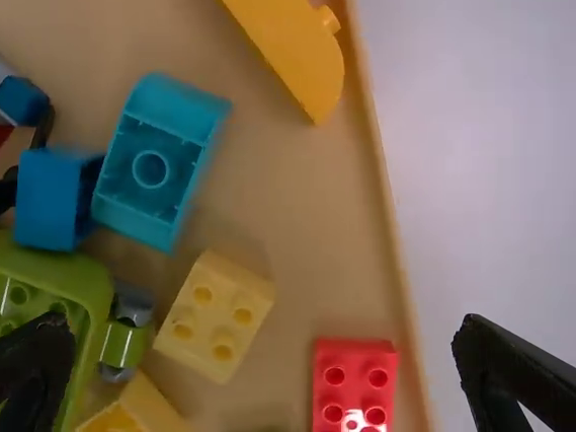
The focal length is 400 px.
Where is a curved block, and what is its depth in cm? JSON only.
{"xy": [278, 20], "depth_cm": 11.5}
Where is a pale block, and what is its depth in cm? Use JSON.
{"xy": [215, 317], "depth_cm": 14.5}
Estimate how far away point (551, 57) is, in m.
0.140
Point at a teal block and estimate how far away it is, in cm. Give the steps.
Location: (157, 153)
Opposite edges: (125, 236), (186, 84)
Size in pixels = sqrt((186 - 125)**2 + (236 - 84)**2) = 164 px
Physical size ~ 5.9 cm
Distance from the camera = focal length * physical size / size in pixels = 400 * 5.9 / 164 = 14.4 cm
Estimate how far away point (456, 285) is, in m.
0.156
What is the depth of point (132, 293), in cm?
16.0
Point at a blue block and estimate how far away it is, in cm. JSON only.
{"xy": [53, 198], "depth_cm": 13.0}
